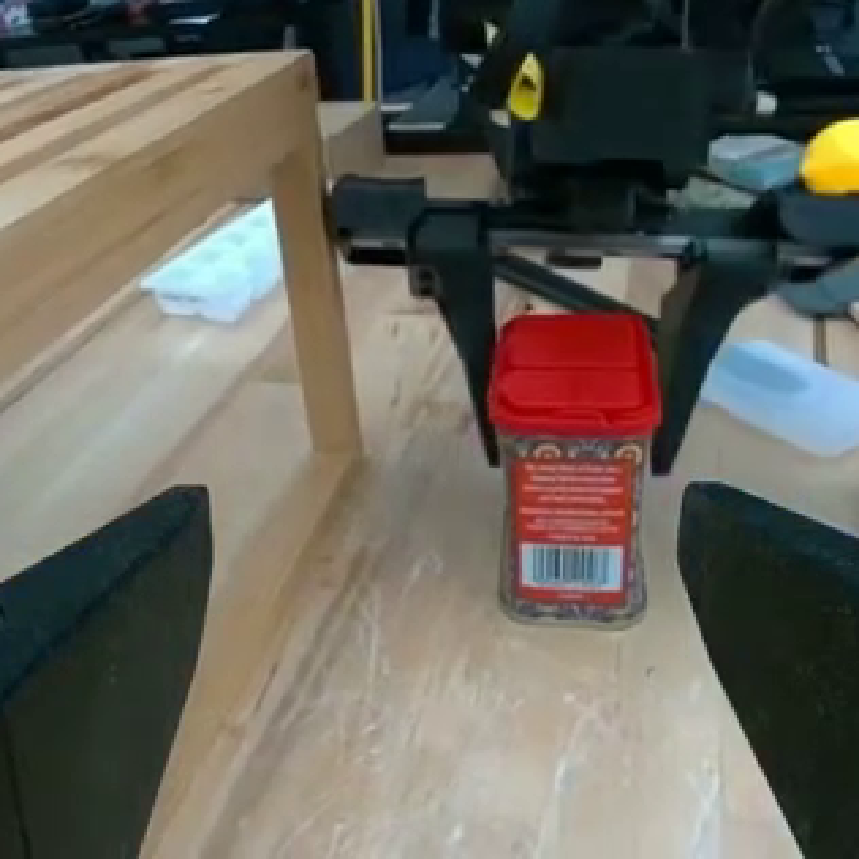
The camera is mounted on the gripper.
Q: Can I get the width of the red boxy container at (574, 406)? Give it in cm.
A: Roughly 4.0 cm
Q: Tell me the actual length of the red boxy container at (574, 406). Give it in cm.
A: Roughly 9.9 cm
